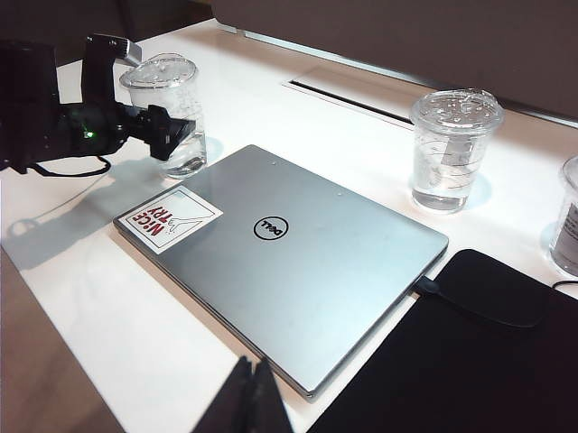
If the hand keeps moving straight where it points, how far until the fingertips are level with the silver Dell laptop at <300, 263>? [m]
0.27 meters
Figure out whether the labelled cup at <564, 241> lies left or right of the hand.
Right
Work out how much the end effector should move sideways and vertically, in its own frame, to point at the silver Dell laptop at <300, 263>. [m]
0.01 meters right; 0.18 meters down
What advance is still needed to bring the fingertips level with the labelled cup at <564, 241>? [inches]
11 inches
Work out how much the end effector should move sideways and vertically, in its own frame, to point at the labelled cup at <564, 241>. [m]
0.27 meters right; 0.15 meters down
